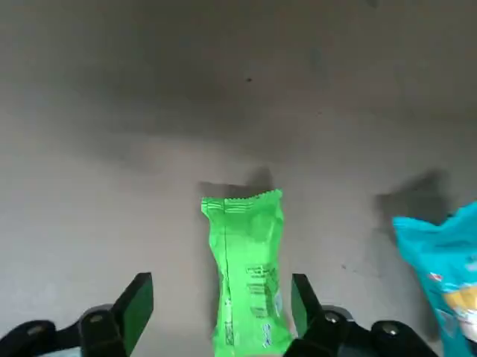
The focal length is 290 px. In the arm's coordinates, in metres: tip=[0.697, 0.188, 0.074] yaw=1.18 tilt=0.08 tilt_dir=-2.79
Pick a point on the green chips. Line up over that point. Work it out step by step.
Green chips: pixel (247, 274)
Spot straight below the gripper: (228, 264)
Error right in the image: about 0.012 m
Error up in the image: about -0.007 m
Image right, in the arm's axes = (cos(yaw), sin(yaw)) = (cos(1.18), sin(1.18)) = (0.381, 0.925)
Image up, in the arm's axes = (-sin(yaw), cos(yaw)) = (-0.925, 0.381)
Move = error right * image right + error up * image up = 0.012 * (0.381, 0.925) + (-0.007) * (-0.925, 0.381) = (0.011, 0.008) m
New position = tip + move = (0.697, 0.188) + (0.011, 0.008) = (0.708, 0.196) m
Length of the move = sqrt(0.011^2 + 0.008^2) = 0.014 m
Lined up before the move (within 0.02 m)? 0.014 < 0.02, so yes
